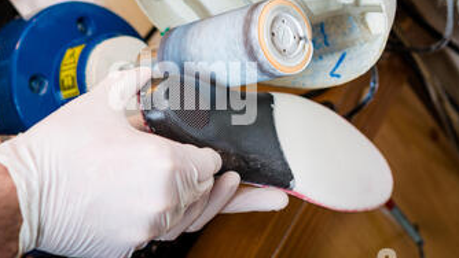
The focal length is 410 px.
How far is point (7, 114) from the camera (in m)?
0.394
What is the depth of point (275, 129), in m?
0.372
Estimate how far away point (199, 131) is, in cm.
35.4
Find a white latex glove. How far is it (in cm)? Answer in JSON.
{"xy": [116, 180], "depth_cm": 31.3}
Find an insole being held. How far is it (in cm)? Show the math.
Position in the image: (272, 140)
Edges: (140, 94), (390, 187)
Span in the image = √((390 − 140)² + (187 − 94)²) = 267 px
True span ≈ 23.6 cm
Distance from the camera = focal length × true span / span in the image = 410 × 23.6 / 267 = 36.2 cm
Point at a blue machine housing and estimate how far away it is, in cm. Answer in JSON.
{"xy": [17, 67], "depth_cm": 38.7}
